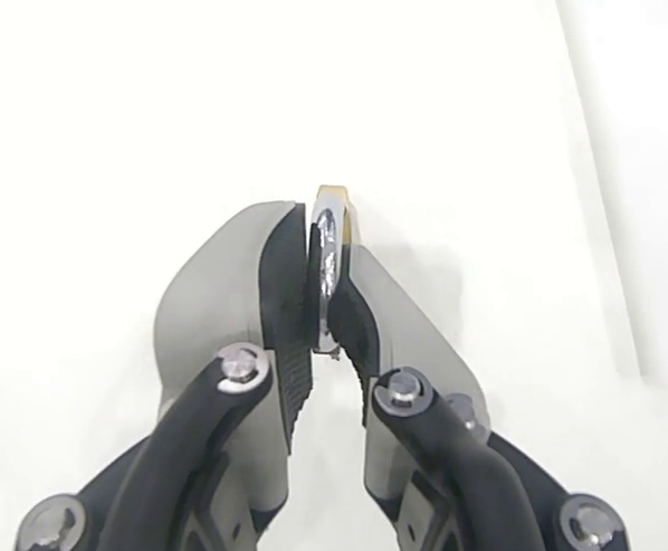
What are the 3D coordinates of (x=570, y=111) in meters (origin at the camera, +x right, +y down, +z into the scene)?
(0.075, -0.052, 0.166)

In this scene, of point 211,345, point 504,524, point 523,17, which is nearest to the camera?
point 504,524

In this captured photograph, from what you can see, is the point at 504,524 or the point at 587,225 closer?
the point at 504,524

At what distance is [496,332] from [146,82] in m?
0.14

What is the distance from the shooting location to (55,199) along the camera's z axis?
174mm

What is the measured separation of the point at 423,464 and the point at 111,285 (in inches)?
5.07

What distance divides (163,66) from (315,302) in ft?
0.35

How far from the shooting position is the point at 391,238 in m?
0.17

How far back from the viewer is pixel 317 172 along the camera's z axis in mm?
170

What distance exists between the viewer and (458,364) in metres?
0.10

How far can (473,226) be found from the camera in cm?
16.9

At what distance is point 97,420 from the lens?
0.18 meters

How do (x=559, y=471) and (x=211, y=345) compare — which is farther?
(x=559, y=471)

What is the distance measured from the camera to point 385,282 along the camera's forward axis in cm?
11.7

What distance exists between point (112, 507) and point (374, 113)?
134 millimetres

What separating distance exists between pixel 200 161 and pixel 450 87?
83 mm

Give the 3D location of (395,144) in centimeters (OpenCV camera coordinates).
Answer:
(2.0, -4.1, 16.9)

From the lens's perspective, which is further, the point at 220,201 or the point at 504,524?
the point at 220,201

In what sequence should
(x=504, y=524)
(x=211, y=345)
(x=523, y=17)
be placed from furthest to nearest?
(x=523, y=17) > (x=211, y=345) > (x=504, y=524)

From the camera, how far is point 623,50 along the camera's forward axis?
16.4 cm

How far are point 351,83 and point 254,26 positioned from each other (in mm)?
37

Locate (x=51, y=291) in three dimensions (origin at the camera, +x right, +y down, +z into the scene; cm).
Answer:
(-9.3, 0.5, 17.5)

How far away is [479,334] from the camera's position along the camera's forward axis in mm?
171
